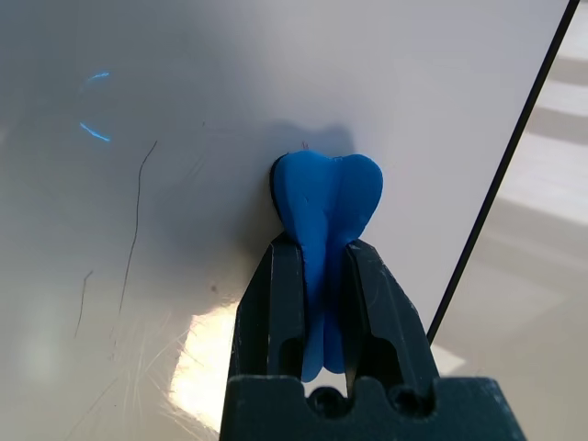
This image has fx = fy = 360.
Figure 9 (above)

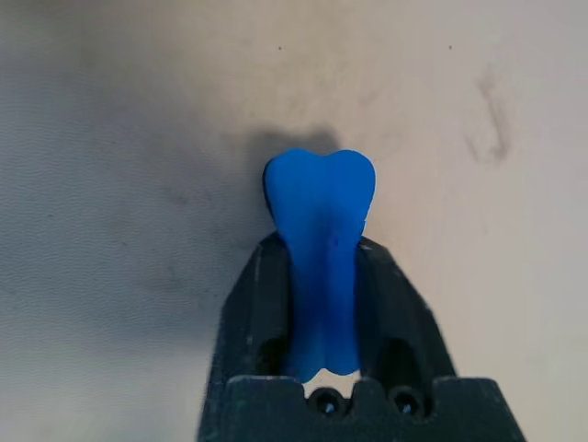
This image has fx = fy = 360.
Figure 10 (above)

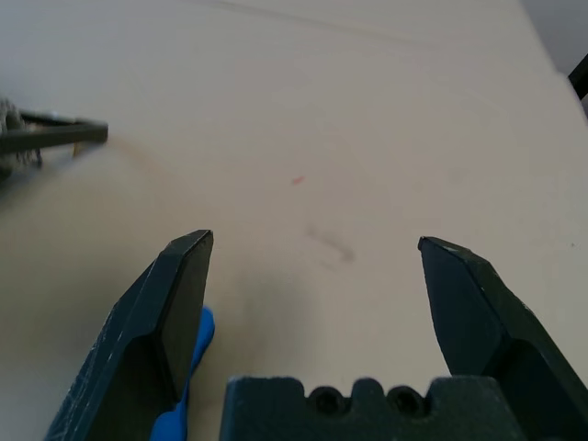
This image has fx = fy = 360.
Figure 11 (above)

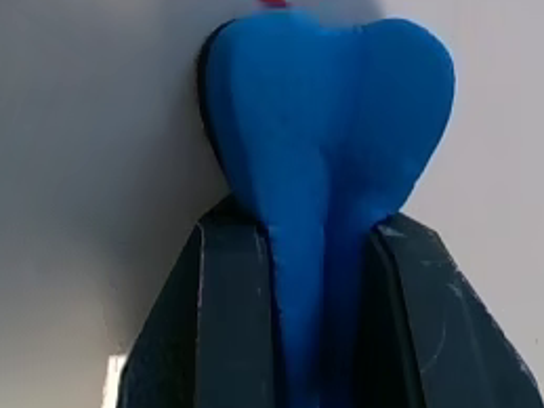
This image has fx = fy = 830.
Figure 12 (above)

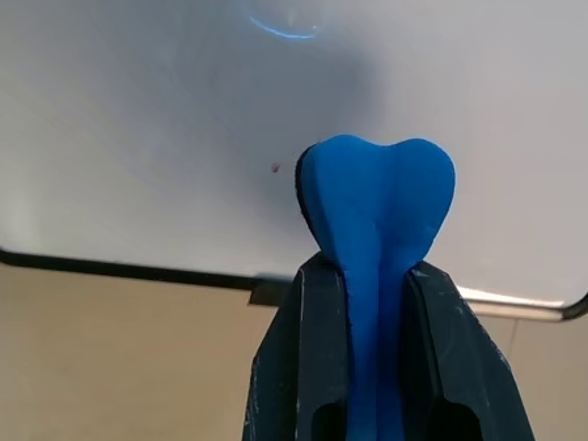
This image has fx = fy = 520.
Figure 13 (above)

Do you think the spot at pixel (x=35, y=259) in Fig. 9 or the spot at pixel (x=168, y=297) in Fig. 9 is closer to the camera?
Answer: spot at pixel (x=35, y=259) in Fig. 9
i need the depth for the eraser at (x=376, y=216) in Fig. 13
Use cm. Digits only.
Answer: 10.7
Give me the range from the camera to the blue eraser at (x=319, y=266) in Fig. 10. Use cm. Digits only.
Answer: 10.6
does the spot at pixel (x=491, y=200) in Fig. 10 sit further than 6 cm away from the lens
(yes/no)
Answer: yes
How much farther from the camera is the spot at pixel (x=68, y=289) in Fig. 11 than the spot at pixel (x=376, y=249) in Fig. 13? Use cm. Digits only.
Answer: 8.0
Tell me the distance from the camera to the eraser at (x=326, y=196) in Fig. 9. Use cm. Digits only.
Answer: 11.0
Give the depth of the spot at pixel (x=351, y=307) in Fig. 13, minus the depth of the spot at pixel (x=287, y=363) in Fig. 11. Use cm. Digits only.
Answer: -6.8
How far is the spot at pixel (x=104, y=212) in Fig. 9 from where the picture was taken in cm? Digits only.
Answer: 10.5
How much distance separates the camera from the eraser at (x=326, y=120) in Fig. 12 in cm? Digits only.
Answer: 11.1
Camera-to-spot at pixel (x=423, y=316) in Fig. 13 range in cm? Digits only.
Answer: 9.6
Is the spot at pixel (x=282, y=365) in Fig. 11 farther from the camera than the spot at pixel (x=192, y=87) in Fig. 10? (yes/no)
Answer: yes
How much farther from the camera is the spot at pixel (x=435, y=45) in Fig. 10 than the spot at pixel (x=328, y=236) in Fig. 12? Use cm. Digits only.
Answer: 2.8
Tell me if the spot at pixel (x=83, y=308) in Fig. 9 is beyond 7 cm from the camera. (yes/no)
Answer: yes
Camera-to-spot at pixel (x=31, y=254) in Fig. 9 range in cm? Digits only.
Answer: 10.0
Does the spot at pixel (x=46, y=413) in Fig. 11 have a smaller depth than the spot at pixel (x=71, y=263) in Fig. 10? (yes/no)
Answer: no
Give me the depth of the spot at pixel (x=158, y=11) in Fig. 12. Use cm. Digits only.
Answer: 12.0
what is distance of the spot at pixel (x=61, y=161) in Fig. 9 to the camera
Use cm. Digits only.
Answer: 9.7
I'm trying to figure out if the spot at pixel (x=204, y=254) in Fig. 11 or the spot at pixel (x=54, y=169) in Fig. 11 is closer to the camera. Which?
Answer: spot at pixel (x=204, y=254) in Fig. 11
